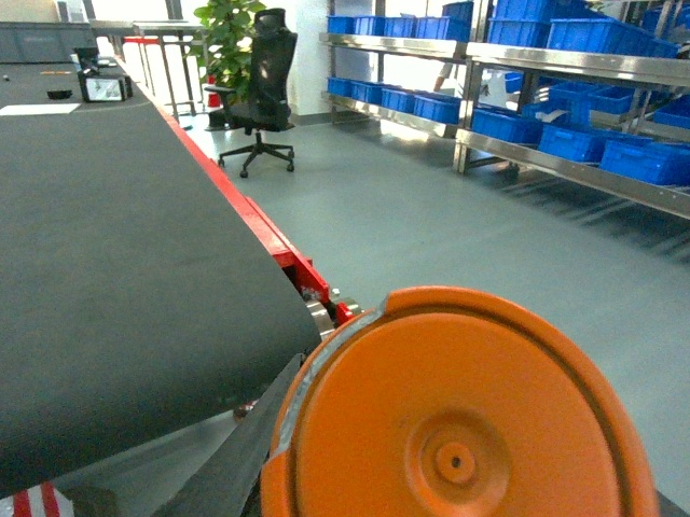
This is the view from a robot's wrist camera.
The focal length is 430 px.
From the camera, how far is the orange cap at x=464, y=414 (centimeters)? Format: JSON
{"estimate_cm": 7}
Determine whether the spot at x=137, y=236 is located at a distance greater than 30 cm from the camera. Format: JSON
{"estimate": true}
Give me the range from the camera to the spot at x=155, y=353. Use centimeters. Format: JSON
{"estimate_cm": 43}
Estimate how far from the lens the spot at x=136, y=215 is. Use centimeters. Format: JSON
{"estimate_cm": 71}
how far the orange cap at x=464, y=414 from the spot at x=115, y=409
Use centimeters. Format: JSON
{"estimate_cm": 41}
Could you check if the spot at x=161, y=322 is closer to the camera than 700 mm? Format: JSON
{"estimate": true}
